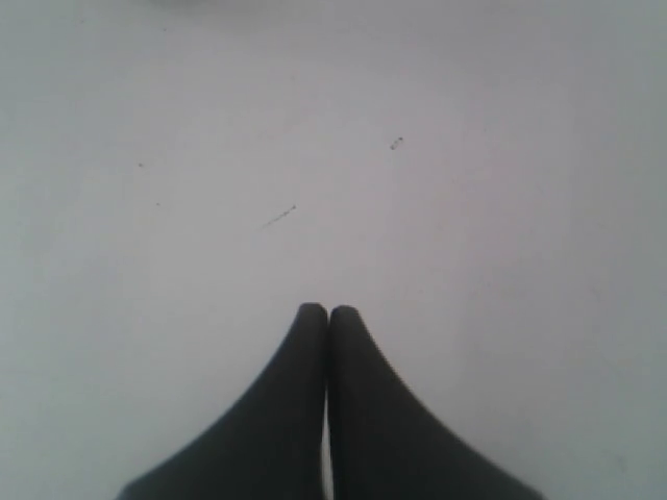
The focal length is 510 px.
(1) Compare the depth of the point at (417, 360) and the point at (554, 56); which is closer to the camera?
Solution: the point at (417, 360)
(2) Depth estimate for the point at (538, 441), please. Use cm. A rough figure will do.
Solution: roughly 23 centimetres
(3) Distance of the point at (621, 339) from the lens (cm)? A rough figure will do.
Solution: roughly 24 centimetres
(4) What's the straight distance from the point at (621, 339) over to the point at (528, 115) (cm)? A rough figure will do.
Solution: roughly 12 centimetres
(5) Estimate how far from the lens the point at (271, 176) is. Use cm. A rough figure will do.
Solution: roughly 26 centimetres
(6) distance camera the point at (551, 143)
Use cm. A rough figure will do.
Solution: roughly 26 centimetres
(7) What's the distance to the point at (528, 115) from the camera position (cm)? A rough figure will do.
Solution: roughly 27 centimetres
